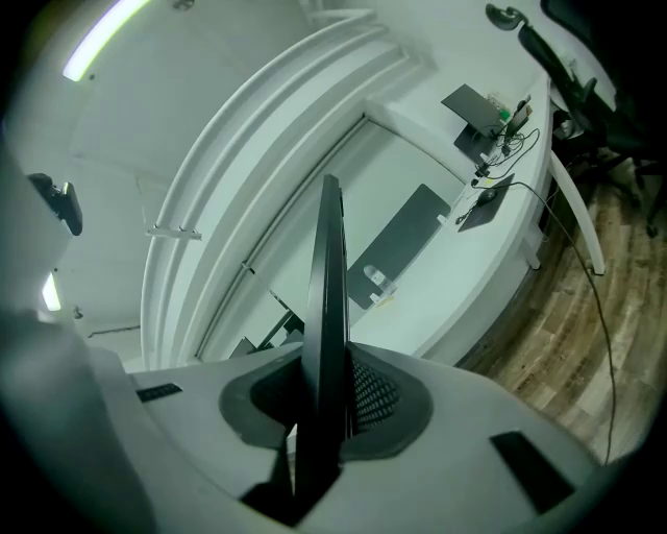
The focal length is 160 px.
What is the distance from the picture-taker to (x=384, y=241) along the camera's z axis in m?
1.104

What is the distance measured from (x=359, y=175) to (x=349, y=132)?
0.382 meters

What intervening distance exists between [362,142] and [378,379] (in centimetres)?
148.4

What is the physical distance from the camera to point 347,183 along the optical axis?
1150 mm

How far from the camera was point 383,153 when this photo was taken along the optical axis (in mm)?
1071

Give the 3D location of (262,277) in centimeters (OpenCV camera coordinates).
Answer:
(-65.7, 11.8, 136.7)

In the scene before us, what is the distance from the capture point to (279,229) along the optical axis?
127.5cm

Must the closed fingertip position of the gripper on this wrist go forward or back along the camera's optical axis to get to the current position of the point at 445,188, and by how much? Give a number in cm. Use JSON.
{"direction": "forward", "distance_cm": 85.4}

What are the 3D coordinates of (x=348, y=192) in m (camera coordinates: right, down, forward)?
(0.114, -0.564, 1.156)

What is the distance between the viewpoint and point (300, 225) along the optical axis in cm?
125.3

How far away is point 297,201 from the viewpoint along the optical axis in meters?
1.217

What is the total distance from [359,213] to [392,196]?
0.280 m

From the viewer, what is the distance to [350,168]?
44.43 inches

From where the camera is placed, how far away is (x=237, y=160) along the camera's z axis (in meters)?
0.889

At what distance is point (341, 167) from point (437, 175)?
744 mm

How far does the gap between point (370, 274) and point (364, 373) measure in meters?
1.087

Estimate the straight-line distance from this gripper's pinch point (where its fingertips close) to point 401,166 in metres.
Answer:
1.344

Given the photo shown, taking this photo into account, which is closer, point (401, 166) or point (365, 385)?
point (365, 385)

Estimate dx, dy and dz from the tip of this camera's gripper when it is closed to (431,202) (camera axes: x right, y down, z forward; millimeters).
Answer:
(716, -503, 883)

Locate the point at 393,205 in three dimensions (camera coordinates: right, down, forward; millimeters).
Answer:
(437, -434, 1077)

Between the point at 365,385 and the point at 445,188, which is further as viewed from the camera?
the point at 445,188

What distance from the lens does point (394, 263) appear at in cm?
109.9

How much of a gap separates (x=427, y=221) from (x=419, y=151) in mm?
577

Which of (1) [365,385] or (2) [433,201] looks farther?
(2) [433,201]
